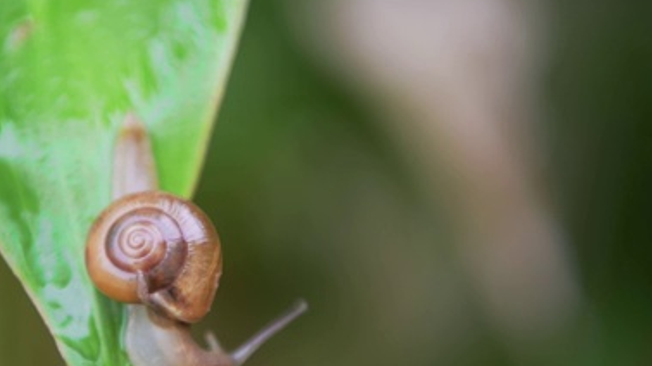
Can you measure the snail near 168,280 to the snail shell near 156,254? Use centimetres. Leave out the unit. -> 0.8
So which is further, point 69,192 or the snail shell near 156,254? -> snail shell near 156,254
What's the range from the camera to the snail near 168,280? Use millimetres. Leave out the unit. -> 171
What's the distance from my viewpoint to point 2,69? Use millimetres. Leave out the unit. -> 143
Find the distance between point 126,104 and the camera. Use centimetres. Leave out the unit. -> 14.4
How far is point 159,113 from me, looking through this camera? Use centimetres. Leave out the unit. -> 14.4
